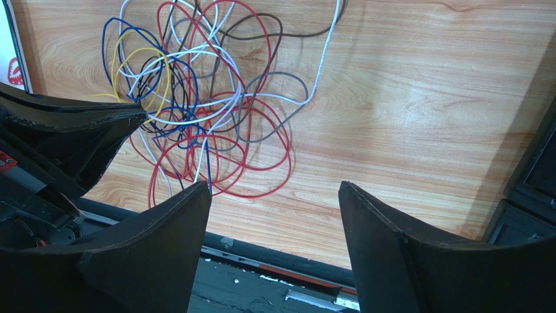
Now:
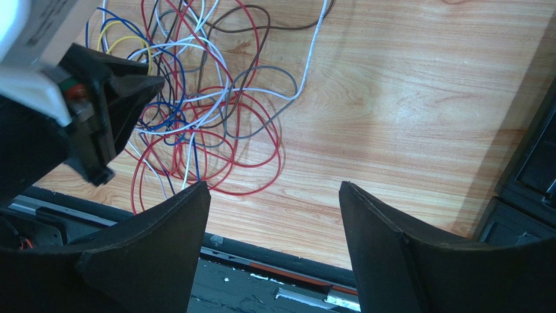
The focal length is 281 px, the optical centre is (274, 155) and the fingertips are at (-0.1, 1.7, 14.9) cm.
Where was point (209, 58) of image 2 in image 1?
[221, 64]
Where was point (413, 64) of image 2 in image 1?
[422, 69]
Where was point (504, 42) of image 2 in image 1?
[512, 47]
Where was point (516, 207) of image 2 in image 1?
[525, 209]
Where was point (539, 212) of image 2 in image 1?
[548, 214]
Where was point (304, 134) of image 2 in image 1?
[314, 137]
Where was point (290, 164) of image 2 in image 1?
[301, 168]
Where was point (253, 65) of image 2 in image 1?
[264, 71]
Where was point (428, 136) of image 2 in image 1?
[436, 140]
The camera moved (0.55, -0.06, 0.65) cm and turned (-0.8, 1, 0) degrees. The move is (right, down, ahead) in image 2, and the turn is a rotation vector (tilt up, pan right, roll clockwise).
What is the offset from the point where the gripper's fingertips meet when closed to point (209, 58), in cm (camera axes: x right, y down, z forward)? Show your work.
Same point in image 1: (221, 64)
Lens distortion: small
Corrected for the turn = (221, 64) rotated by (0.8, -1, 0) degrees = (216, 59)
Shift in x = 216 - 209 = 7 px, too small to triangulate
Depth ~ 25.4 cm
Right of the camera = (x - centre x) * depth / focal length = (209 - 274) * 25.4 / 281 = -5.9 cm
Down from the camera = (y - centre y) * depth / focal length = (58 - 155) * 25.4 / 281 = -8.8 cm
Offset = (right, down, depth) - fingertips = (-5.9, -8.8, 25.4) - (-0.1, 1.7, 14.9) = (-5.8, -10.5, 10.5) cm
Between the fingers? no
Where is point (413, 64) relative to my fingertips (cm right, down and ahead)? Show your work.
Same point in image 1: (422, 69)
Lens distortion: small
Corrected for the turn = (422, 69) rotated by (0.8, -1, 0) degrees = (416, 65)
Shift in x = 416 - 413 = 3 px, too small to triangulate
Depth ~ 21.2 cm
Right of the camera = (x - centre x) * depth / focal length = (413 - 274) * 21.2 / 281 = 10.5 cm
Down from the camera = (y - centre y) * depth / focal length = (64 - 155) * 21.2 / 281 = -6.9 cm
Offset = (right, down, depth) - fingertips = (10.5, -6.9, 21.2) - (-0.1, 1.7, 14.9) = (10.6, -8.6, 6.3) cm
Between the fingers? no
